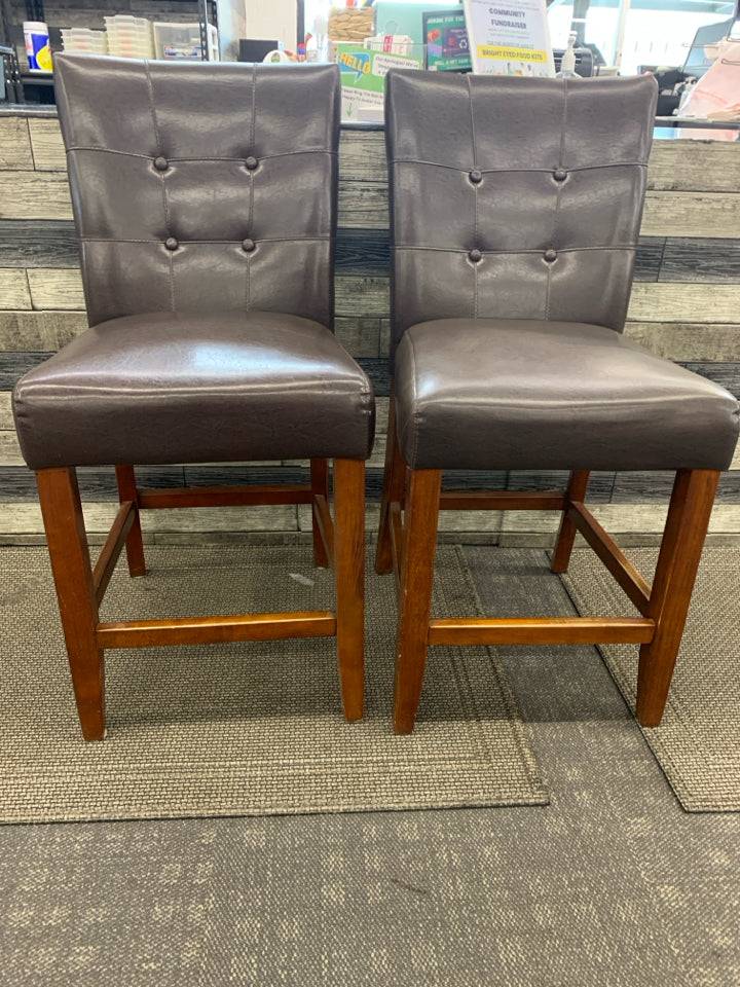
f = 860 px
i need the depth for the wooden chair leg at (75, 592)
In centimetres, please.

125.1 cm

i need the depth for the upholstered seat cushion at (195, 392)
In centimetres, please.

114.2 cm

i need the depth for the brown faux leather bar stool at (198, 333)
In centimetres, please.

127.0 cm

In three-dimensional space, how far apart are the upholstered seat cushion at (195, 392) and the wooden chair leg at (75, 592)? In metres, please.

0.359 m

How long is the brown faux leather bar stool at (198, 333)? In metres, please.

1.088 m

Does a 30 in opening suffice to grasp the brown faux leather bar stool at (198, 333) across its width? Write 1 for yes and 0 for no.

1

